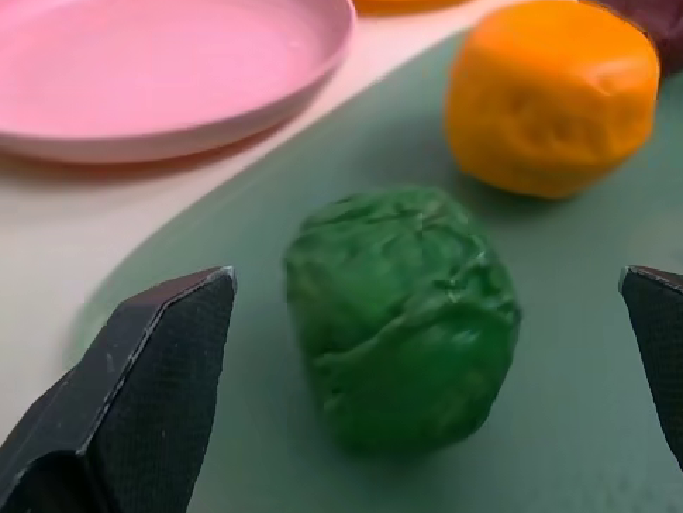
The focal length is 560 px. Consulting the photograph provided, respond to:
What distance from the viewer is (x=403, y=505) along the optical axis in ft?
0.416

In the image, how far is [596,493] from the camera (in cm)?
12.6

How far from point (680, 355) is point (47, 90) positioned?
269mm

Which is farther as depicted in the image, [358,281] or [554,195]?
[554,195]

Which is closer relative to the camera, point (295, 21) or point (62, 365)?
point (62, 365)

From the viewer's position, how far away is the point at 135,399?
67 millimetres

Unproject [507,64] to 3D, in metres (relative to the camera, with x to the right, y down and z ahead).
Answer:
(0.050, -0.058, 0.163)

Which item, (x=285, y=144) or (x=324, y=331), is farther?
(x=285, y=144)

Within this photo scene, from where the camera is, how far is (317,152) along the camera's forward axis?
0.738ft

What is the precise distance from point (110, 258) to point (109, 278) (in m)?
0.011

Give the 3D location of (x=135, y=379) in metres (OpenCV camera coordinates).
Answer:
(-0.024, 0.014, 0.067)

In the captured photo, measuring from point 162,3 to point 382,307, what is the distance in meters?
0.281

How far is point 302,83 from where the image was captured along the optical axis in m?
0.225

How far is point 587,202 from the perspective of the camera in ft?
0.642

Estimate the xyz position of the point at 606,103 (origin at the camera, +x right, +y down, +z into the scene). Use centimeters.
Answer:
(7.8, -4.5, 15.7)

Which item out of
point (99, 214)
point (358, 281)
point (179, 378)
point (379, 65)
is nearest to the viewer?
point (179, 378)

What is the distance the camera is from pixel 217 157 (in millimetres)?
228

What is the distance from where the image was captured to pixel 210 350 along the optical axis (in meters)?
0.090

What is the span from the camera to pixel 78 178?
0.219 m

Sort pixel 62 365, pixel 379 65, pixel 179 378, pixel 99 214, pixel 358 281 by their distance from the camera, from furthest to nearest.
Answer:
1. pixel 379 65
2. pixel 99 214
3. pixel 62 365
4. pixel 358 281
5. pixel 179 378

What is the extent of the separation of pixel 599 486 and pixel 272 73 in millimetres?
219

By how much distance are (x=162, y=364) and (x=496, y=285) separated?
0.223ft

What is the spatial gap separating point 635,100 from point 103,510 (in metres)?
0.168
